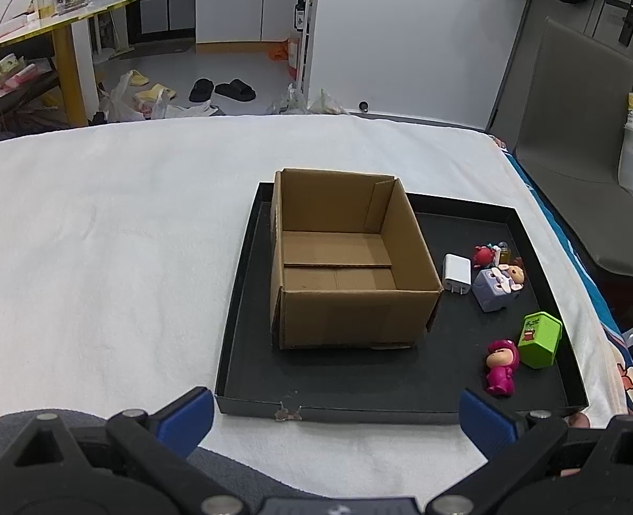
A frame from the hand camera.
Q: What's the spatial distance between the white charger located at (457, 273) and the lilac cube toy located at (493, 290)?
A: 53 millimetres.
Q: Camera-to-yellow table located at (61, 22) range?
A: 766 millimetres.
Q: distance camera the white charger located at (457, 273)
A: 478 millimetres.
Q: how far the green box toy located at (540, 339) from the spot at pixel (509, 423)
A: 356 millimetres.
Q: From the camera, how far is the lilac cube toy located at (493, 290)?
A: 442 millimetres.
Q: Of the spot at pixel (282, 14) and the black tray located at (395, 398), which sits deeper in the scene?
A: The spot at pixel (282, 14).
